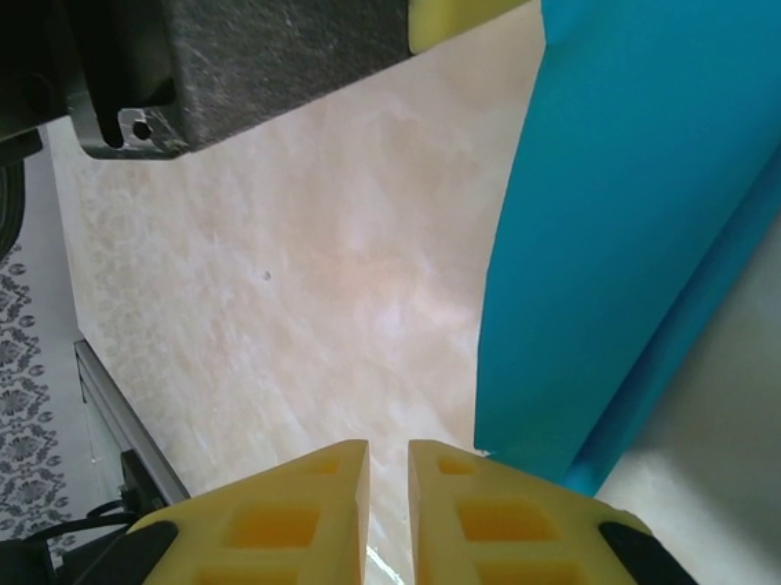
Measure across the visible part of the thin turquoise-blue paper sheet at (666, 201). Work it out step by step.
Actual size ≈ 3.9 cm
Edge pixels: (513, 170), (769, 222)
Size in the image = sqrt((769 - 513)^2 + (222 - 170)^2) = 261 px
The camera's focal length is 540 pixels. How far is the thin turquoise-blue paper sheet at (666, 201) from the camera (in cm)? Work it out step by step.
Depth = focal length * actual size / size in the image = 540 * 3.9 / 261 = 8.1 cm
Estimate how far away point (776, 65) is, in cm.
6.9
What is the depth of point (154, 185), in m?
0.279
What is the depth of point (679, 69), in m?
0.077
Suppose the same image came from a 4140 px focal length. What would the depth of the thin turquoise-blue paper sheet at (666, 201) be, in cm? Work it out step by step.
Depth = focal length * actual size / size in the image = 4140 * 3.9 / 261 = 61.9 cm
